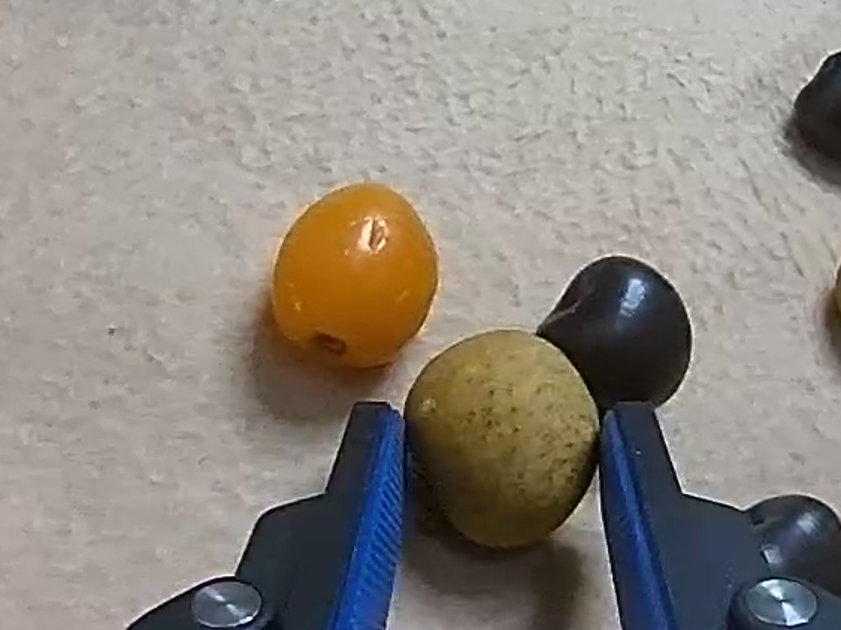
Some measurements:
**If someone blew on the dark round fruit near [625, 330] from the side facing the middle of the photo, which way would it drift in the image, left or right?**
Right

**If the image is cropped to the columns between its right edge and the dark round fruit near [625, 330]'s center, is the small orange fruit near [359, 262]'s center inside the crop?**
No

